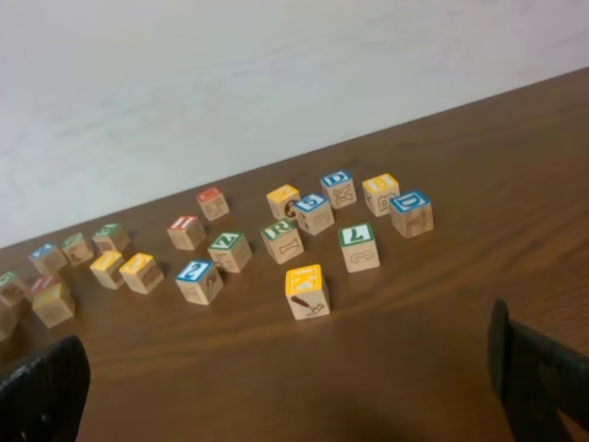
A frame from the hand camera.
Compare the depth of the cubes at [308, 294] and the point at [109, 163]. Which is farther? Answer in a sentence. When the cubes at [308, 294] and the point at [109, 163] are compared by camera distance, the farther is the point at [109, 163].
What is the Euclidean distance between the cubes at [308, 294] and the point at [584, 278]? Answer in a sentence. A string stretched from the cubes at [308, 294] to the point at [584, 278] would measure 0.202 m.
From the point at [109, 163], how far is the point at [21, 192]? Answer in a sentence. A straight line from the point at [109, 163] to the point at [21, 192] would be 0.152 m long.
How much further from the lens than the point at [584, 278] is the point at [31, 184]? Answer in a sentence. Along the optical axis, the point at [31, 184] lies beyond the point at [584, 278] by 0.303 m.
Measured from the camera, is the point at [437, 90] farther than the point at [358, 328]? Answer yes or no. Yes
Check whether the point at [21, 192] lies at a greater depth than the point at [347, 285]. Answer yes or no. Yes
